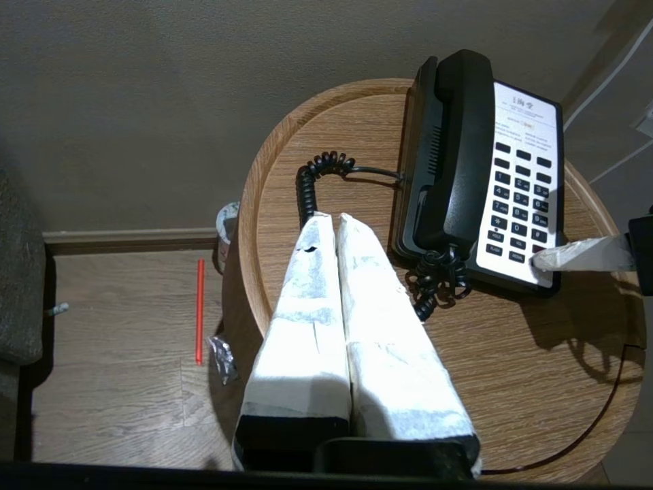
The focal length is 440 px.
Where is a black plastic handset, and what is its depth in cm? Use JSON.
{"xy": [450, 213], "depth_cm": 33.9}
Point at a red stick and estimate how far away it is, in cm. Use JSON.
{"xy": [199, 305], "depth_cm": 96.9}
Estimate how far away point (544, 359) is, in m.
0.38
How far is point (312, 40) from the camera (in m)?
0.52
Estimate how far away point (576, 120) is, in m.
0.73
